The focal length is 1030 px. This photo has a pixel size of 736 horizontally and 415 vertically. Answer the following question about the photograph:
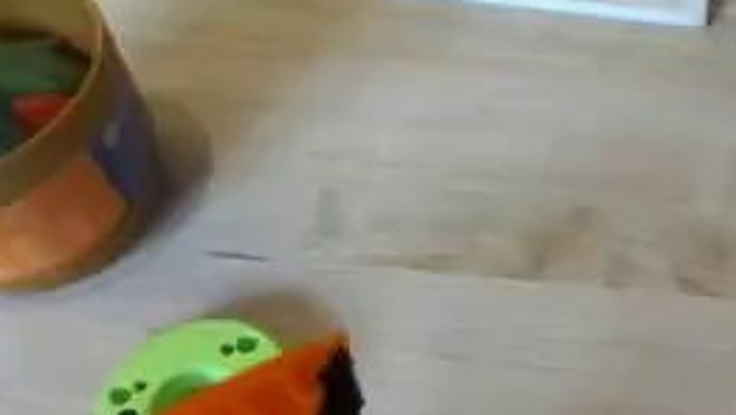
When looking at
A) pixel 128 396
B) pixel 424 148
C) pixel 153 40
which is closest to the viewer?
pixel 128 396

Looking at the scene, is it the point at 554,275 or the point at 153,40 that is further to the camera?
the point at 153,40

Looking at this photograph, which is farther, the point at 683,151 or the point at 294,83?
the point at 294,83

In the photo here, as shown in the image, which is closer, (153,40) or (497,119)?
(497,119)

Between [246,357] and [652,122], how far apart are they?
24.6 centimetres

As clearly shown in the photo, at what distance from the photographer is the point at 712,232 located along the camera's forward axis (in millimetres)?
501

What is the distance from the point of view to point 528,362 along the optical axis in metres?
0.481

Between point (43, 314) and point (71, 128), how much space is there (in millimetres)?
116

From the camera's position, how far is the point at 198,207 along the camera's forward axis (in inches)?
22.89

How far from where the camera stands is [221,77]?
2.087ft

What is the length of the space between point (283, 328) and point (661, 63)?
0.255 metres

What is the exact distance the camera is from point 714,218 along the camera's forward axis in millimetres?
505

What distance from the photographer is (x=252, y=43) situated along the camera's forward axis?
0.649 m

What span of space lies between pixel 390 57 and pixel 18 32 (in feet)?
0.635

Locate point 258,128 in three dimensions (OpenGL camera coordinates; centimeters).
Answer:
(-5.9, 4.3, -60.7)

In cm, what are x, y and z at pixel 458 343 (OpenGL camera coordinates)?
(4.3, -6.5, -49.6)

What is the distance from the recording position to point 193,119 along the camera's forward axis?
2.035 ft

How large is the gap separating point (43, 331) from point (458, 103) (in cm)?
24.6

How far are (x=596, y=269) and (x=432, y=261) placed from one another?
83mm

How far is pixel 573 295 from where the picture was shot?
498 millimetres

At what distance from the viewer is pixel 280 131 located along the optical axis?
1.974 feet

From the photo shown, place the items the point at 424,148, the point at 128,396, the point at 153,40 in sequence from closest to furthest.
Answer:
the point at 128,396
the point at 424,148
the point at 153,40

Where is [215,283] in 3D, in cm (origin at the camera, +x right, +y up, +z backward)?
(-7.5, -4.0, -54.8)
